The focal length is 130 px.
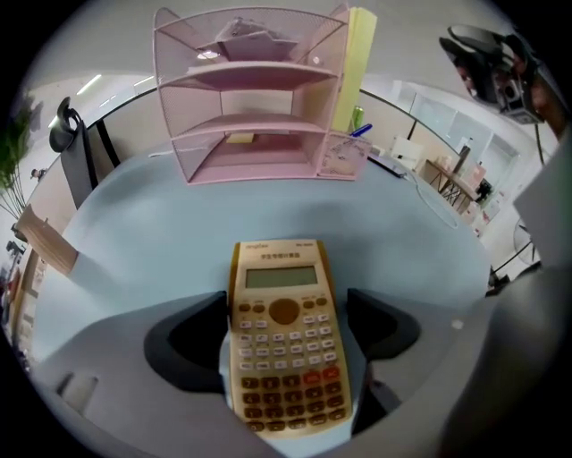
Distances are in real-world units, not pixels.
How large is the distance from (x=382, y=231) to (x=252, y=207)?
0.585ft

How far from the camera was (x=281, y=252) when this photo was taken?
0.376ft

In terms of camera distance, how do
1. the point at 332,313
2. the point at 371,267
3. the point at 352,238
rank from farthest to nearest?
1. the point at 352,238
2. the point at 371,267
3. the point at 332,313

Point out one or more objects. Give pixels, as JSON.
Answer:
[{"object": "pink rack", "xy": [250, 107]}, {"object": "blue table", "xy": [152, 241]}]

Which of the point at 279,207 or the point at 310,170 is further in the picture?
the point at 310,170

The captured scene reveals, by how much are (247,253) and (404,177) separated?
1.523 feet

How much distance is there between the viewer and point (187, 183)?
192 millimetres

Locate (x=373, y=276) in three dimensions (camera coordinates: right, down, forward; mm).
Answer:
(85, 50, 118)

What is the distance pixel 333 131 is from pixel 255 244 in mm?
250

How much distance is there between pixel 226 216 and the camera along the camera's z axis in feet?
0.507

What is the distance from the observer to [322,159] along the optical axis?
0.209 meters

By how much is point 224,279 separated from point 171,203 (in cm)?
15.8

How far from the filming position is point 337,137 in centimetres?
18.6

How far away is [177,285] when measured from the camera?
0.312ft

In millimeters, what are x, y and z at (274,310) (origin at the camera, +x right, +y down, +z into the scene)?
(-10, 61, 89)

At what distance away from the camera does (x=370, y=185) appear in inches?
9.66

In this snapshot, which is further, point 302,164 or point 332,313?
point 302,164

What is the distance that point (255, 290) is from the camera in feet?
0.316
